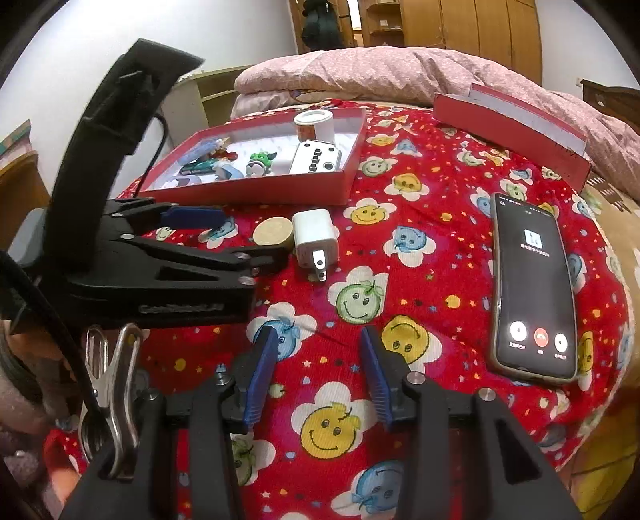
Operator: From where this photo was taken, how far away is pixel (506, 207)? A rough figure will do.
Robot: Estimated at 17 centimeters.
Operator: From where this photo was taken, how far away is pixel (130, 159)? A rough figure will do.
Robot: Estimated at 103 centimeters.
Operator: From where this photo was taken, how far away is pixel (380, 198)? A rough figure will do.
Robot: Estimated at 20 centimeters.
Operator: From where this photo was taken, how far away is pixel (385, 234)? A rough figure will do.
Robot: Estimated at 16 centimeters.
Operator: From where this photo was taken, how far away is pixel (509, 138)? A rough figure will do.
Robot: Estimated at 24 centimeters.
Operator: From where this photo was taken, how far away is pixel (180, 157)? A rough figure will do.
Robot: Estimated at 31 centimeters.
